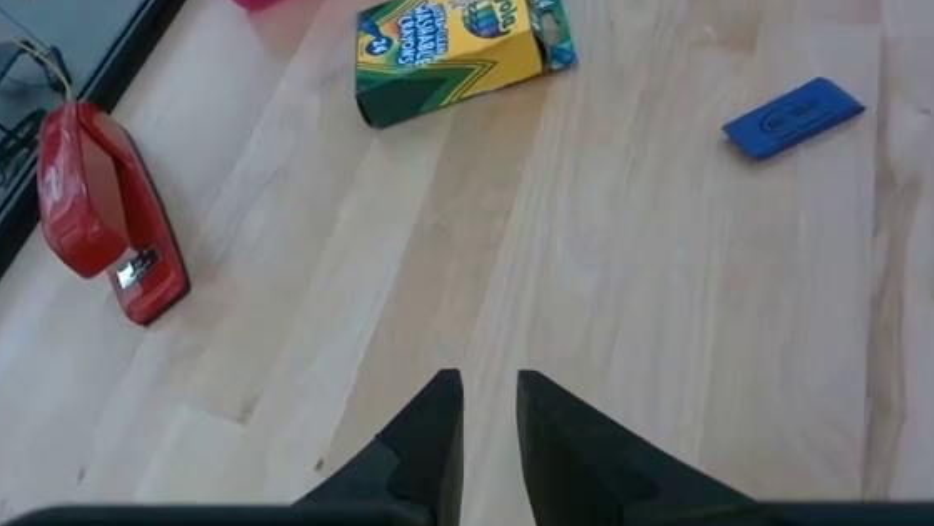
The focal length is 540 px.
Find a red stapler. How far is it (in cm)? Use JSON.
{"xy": [105, 224], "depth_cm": 26.9}
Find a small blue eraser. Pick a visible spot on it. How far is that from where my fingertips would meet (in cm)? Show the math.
Where the fingertips would meet: pixel (491, 396), depth ≈ 11.0 cm
Small blue eraser: pixel (806, 112), depth ≈ 21.7 cm
Ahead = object depth − fingertip depth = 21.7 − 11.0 = 10.7 cm
Right of the fingertips ≈ 13.8 cm
Down from the fingertips ≈ -9.6 cm
Total distance = √(ahead² + right² + down²) = √(10.7² + 13.8² + (-9.6)²) = 19.9 cm
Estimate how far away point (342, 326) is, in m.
0.254
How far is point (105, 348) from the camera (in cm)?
30.2
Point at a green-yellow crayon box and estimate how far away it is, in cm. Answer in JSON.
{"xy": [446, 47], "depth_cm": 27.8}
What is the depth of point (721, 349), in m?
0.194
